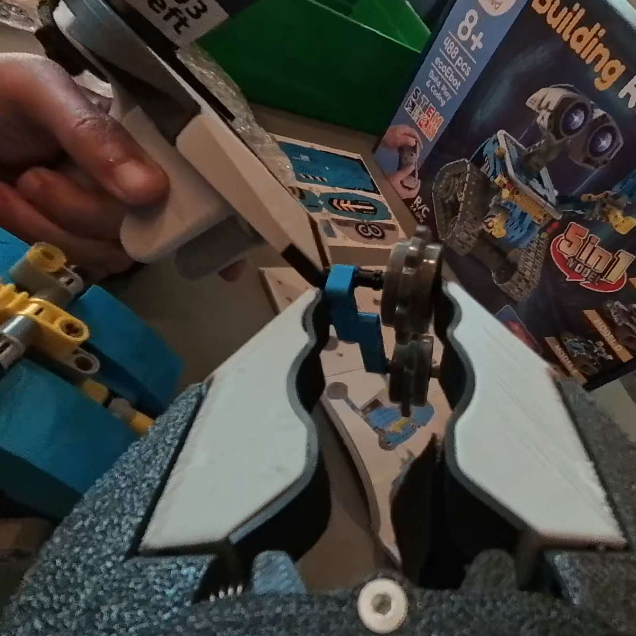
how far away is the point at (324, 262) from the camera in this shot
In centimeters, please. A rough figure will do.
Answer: approximately 15 cm
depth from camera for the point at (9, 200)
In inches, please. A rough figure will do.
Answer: approximately 8 in
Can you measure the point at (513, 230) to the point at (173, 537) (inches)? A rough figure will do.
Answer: approximately 14 in
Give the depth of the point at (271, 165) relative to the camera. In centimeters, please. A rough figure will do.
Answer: approximately 31 cm
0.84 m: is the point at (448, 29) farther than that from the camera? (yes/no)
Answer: no
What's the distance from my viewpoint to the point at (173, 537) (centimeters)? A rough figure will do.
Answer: approximately 7 cm
